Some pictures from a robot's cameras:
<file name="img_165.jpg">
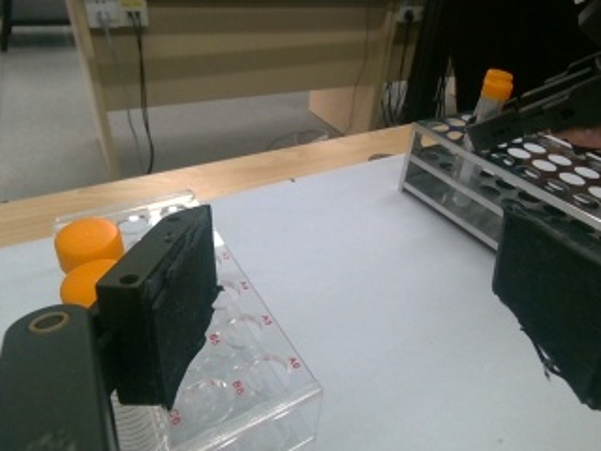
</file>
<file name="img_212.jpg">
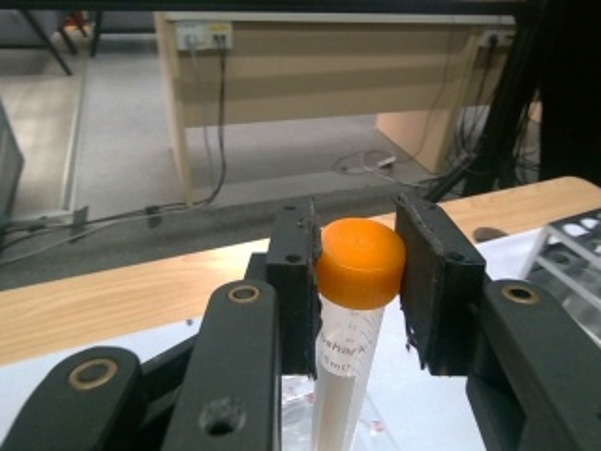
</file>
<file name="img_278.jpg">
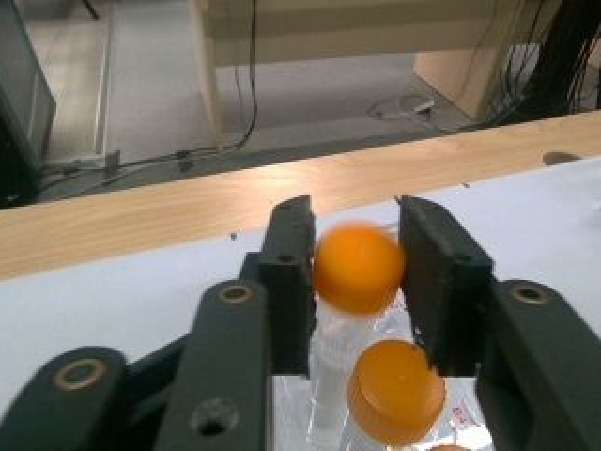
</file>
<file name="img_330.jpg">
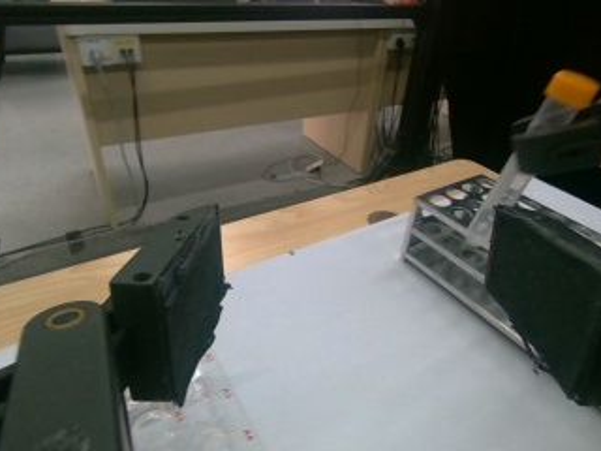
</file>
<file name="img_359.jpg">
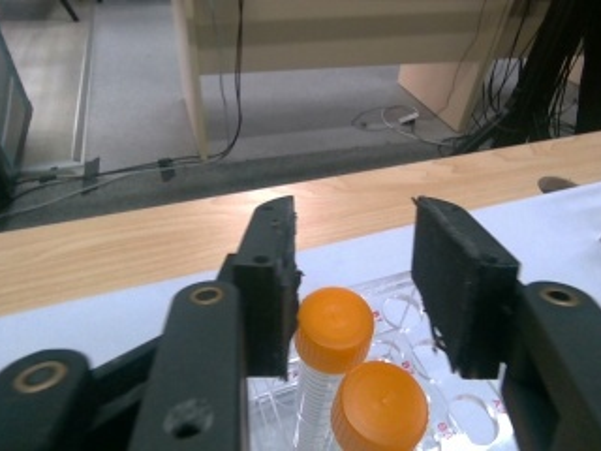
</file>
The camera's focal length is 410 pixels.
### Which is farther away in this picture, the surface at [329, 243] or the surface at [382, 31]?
the surface at [382, 31]

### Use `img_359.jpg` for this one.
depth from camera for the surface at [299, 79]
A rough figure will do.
2.19 metres

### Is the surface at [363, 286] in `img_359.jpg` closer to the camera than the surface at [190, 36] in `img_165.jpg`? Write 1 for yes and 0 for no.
1

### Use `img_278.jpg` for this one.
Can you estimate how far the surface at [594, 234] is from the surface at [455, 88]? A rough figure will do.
1.75 metres

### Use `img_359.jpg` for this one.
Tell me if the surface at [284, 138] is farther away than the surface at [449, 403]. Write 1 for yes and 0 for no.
1

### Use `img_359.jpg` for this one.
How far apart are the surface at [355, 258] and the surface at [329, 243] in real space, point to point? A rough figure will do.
0.04 metres

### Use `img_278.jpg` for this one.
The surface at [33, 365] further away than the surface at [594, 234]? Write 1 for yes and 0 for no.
0

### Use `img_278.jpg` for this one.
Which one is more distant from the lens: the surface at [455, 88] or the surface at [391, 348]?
the surface at [455, 88]

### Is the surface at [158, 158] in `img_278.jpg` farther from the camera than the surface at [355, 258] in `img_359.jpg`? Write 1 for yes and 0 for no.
1

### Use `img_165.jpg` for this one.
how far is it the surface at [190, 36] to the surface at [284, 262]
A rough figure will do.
1.29 metres

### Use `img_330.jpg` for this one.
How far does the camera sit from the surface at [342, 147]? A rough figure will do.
2.04 metres

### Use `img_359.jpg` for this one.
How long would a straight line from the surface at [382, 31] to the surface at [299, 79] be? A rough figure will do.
0.83 metres

